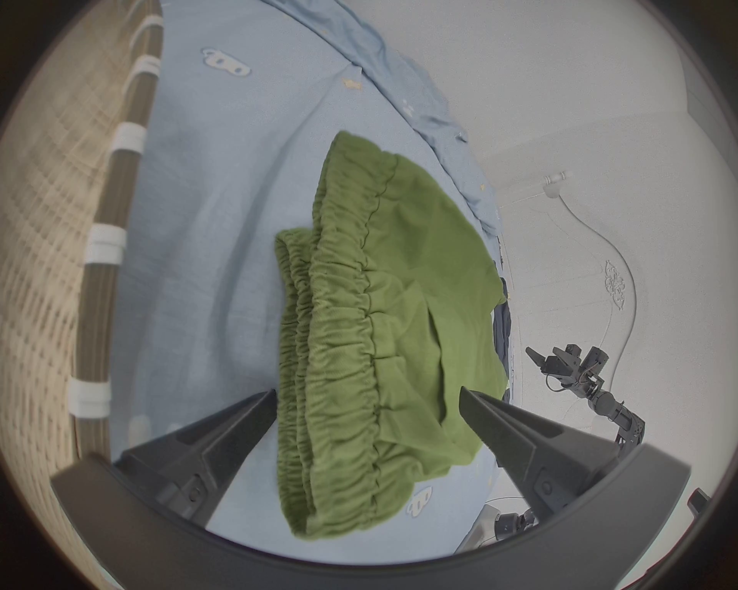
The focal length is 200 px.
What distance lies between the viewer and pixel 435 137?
0.37 m

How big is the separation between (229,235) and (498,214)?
36.58 inches

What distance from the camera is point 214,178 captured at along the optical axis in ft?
0.25

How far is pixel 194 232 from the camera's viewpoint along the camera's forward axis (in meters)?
0.07

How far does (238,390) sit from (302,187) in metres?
0.12

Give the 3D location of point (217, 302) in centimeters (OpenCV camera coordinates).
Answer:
(-6.5, 0.3, 7.3)

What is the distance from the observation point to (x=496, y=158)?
1201 mm

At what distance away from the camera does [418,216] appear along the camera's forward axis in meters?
0.12

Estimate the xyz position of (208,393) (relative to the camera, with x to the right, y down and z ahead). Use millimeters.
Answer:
(-65, 40, 62)

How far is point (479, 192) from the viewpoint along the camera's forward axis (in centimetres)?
53.8

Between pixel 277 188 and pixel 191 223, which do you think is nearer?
pixel 191 223

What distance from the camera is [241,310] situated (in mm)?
81

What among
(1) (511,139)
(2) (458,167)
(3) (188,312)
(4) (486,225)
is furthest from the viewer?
(1) (511,139)

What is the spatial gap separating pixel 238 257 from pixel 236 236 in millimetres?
11

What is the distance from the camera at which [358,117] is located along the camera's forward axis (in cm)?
19.2

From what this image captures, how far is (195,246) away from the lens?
6.8cm

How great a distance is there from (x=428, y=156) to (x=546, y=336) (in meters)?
0.90

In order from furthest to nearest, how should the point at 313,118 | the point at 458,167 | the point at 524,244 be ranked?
1. the point at 524,244
2. the point at 458,167
3. the point at 313,118

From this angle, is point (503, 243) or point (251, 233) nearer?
point (251, 233)

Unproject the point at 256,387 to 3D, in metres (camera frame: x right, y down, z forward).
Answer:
(-0.051, 0.042, 0.078)

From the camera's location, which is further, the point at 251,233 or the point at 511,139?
the point at 511,139

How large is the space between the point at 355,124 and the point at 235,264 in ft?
0.70

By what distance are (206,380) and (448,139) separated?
60.7cm
